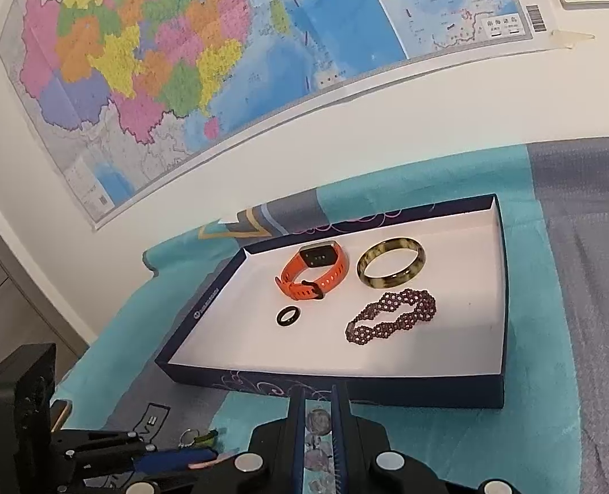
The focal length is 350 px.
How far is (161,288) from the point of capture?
0.570m

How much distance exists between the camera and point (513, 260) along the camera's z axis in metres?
0.237

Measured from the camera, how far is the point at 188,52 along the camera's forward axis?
0.403m

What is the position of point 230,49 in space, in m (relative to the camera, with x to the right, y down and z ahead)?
(-0.091, -0.252, 0.382)

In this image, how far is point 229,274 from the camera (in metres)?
0.409

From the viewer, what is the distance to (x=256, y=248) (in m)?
0.426

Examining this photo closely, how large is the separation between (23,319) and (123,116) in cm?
114.0

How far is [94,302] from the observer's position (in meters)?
1.091

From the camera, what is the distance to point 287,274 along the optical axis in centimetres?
35.3

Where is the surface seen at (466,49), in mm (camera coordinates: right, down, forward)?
(156, -206, 283)

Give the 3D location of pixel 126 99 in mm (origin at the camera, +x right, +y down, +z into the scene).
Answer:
(-292, -257, 492)

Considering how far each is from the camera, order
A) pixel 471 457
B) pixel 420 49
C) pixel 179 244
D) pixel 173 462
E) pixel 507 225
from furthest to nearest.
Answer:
pixel 179 244, pixel 420 49, pixel 507 225, pixel 173 462, pixel 471 457

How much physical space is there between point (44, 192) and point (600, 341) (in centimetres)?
114.1

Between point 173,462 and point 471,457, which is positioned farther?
point 173,462

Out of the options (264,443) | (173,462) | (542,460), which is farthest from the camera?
(173,462)

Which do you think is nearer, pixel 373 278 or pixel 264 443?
pixel 264 443

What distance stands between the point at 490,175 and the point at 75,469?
442mm

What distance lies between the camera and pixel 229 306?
1.241 ft

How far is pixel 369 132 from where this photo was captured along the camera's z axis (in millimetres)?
384

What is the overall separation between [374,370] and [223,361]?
15.0 centimetres

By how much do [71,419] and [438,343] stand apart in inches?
17.76

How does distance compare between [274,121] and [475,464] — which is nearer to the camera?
[475,464]

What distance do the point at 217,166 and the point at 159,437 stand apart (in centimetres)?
37.9
